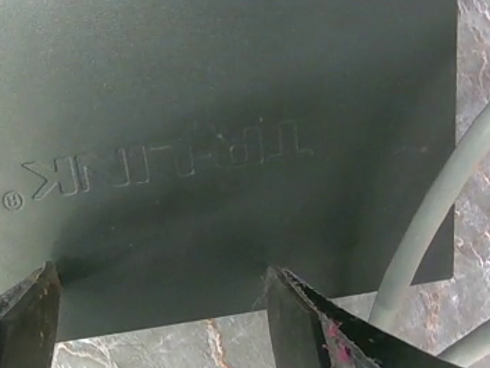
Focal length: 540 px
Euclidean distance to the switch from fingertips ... 4 centimeters
